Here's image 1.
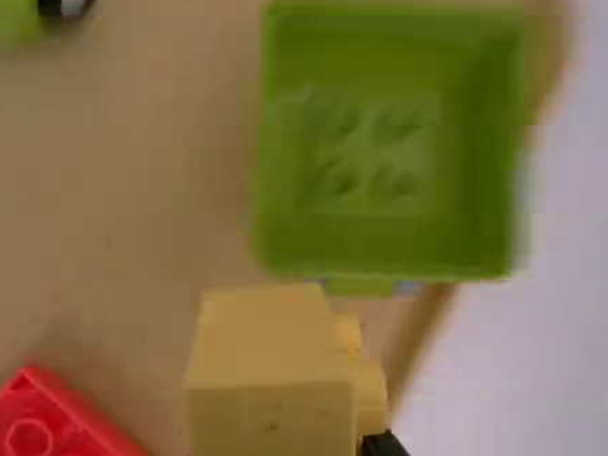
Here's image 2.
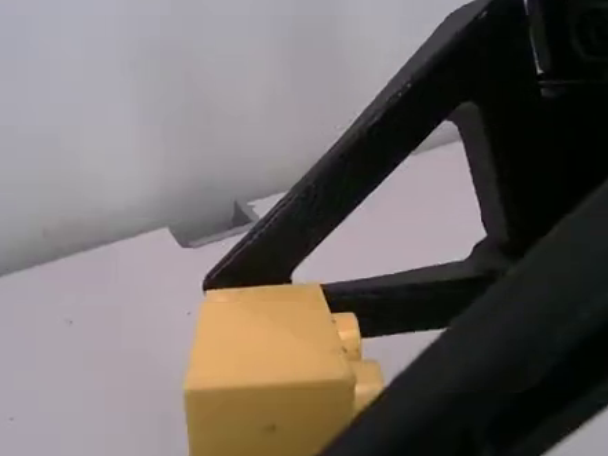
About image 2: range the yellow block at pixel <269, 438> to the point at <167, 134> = 13.8in
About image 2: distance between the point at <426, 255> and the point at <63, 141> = 10.5in
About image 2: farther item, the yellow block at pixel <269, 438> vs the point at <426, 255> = the point at <426, 255>
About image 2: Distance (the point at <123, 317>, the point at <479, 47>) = 11.4in
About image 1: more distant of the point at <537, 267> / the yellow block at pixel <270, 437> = the point at <537, 267>
